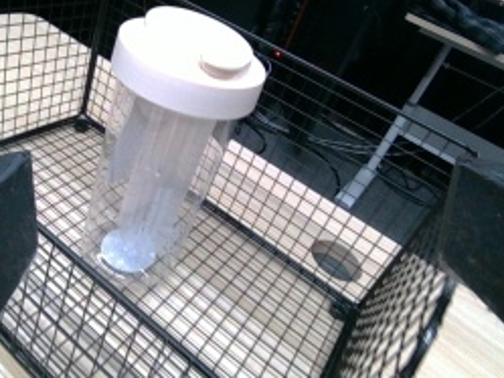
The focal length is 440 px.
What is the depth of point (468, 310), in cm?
40.7
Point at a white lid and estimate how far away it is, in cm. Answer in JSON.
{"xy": [183, 61], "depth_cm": 21.7}
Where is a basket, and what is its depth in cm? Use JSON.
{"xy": [306, 290], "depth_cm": 36.1}
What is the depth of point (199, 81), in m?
0.213
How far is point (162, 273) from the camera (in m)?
0.308
